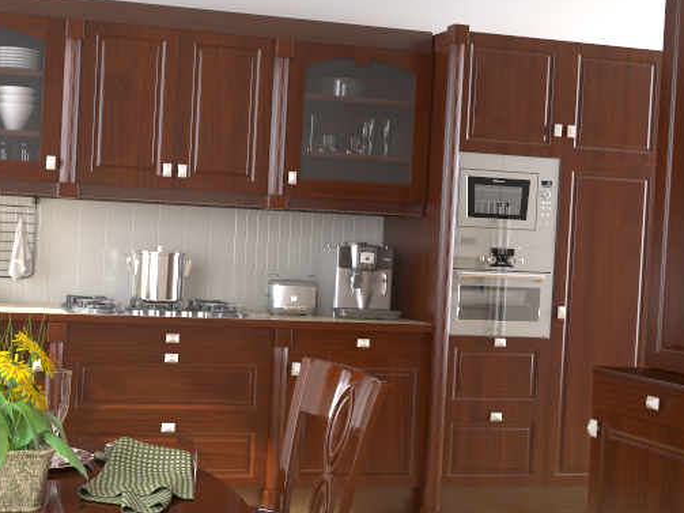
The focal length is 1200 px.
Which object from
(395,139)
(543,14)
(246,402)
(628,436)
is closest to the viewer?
(628,436)

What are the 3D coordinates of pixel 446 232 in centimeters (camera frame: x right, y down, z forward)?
(42, -10, 496)

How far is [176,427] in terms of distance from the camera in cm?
465

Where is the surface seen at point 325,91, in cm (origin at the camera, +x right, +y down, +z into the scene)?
(-7, -68, 496)

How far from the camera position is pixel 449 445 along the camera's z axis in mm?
5072

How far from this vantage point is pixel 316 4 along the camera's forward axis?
5417 millimetres

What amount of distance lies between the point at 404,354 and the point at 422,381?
140mm

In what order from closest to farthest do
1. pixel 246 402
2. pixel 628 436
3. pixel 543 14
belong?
1. pixel 628 436
2. pixel 246 402
3. pixel 543 14

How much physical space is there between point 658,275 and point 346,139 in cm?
167

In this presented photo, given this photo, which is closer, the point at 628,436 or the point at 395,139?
the point at 628,436

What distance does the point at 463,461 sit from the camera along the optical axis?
5.10 m

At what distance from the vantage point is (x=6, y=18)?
448 cm

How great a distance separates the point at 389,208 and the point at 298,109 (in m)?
0.58

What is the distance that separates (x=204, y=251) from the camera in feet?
17.3

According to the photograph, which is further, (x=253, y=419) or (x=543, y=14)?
(x=543, y=14)

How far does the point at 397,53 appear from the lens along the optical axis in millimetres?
5062

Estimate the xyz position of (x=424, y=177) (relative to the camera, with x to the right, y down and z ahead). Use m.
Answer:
(0.34, -0.33, 5.12)

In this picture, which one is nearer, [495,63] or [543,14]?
[495,63]

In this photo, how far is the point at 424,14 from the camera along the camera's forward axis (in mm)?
5605

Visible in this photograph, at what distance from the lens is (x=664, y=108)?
3.73 metres

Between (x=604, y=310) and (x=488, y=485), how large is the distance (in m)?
0.91

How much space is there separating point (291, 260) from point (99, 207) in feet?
2.95

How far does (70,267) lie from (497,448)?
1.97 meters
